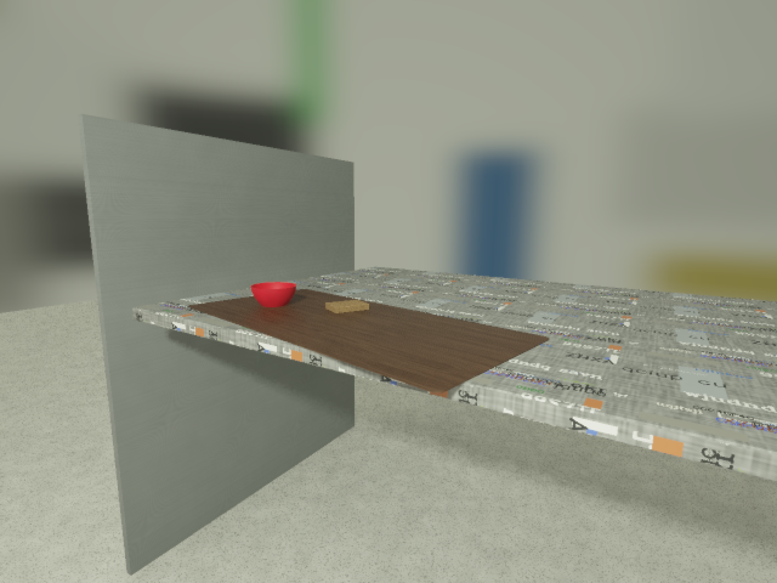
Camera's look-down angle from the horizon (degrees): 10
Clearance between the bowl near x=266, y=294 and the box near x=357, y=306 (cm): 8.1
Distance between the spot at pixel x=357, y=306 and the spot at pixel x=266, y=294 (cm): 19.8
